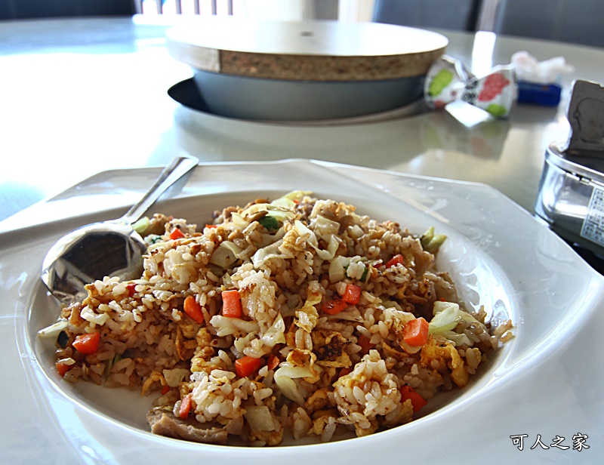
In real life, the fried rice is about 18.3 cm long.
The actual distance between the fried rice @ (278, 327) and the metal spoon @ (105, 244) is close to 9.6 cm.
